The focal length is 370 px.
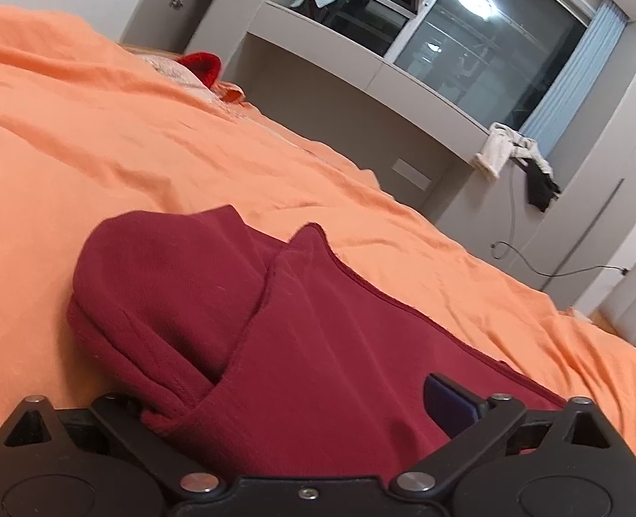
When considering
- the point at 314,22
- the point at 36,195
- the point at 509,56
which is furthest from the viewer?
the point at 509,56

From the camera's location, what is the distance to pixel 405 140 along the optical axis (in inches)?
86.06

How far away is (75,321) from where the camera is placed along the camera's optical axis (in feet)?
0.345

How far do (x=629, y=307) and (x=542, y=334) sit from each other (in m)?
1.121

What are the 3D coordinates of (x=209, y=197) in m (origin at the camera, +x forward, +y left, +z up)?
(0.300, 0.091, 0.052)

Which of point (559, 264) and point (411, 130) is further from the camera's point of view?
point (411, 130)

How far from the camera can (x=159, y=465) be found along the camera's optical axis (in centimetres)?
6.2

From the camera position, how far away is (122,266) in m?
0.126

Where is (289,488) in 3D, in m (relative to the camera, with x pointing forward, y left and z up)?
(0.057, 0.005, -0.041)

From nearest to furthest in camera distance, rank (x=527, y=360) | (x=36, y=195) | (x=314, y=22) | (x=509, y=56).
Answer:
(x=36, y=195)
(x=527, y=360)
(x=314, y=22)
(x=509, y=56)

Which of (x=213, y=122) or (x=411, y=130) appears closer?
(x=213, y=122)

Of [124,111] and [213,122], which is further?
[213,122]

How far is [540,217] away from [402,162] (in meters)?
0.923

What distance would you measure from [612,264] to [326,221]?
210.6cm

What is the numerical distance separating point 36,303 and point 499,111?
9.265 ft

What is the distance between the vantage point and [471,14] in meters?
2.049

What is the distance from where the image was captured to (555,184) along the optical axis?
5.347ft

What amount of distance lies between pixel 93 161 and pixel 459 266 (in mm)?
571

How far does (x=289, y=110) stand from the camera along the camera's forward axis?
2216 mm

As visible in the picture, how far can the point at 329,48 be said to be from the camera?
63.21 inches

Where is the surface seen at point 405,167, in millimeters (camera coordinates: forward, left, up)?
(2243, -550, 582)

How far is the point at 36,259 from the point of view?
0.391 ft

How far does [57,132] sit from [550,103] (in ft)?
8.212
